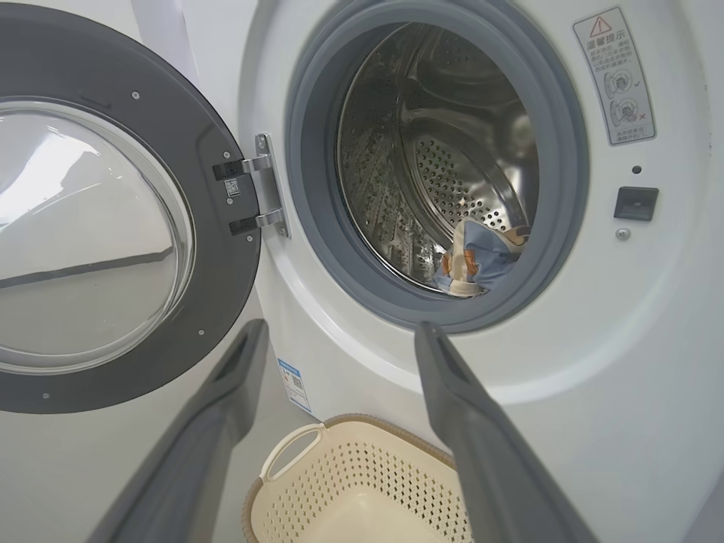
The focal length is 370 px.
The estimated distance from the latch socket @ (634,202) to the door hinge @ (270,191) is 16 inches.
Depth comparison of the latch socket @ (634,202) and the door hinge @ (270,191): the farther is the door hinge.
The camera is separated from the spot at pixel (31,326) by 15 inches.
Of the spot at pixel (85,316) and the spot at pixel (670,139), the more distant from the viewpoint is the spot at pixel (85,316).
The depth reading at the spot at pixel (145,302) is 18 inches.
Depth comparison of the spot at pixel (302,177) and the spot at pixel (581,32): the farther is the spot at pixel (302,177).
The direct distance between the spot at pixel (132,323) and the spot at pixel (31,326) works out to 4 inches.
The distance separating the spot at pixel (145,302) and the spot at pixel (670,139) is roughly 21 inches.
